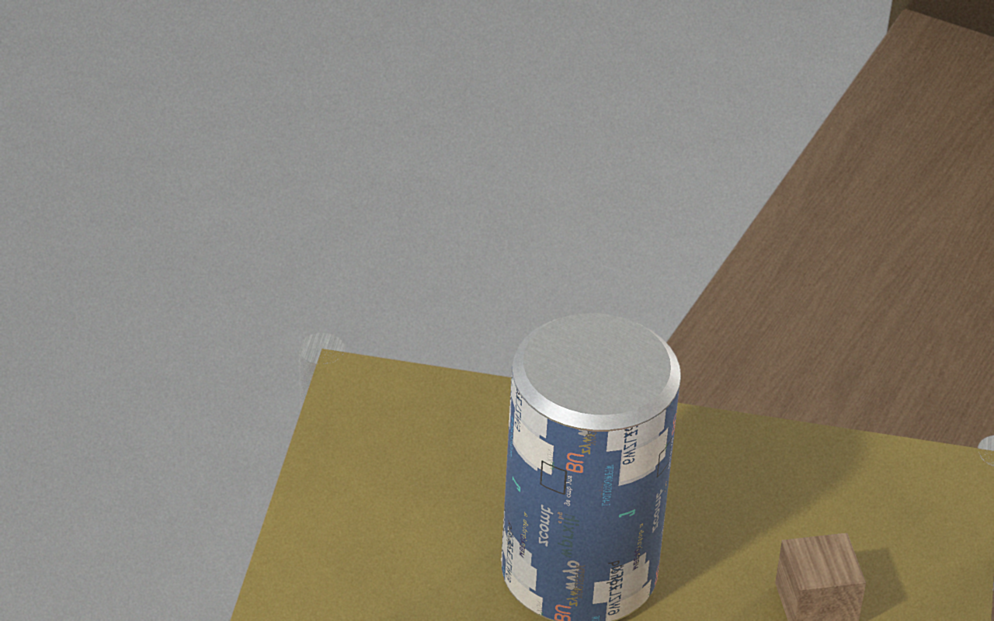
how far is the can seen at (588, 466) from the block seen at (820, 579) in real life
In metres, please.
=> Approximately 0.12 metres.
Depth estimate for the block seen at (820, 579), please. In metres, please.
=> Approximately 1.11 metres.
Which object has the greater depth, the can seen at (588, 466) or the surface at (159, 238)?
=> The surface at (159, 238).
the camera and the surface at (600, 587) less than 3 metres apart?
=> Yes.
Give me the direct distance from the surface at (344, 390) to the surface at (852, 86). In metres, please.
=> Approximately 0.90 metres.
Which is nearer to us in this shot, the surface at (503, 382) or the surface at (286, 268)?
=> The surface at (503, 382).
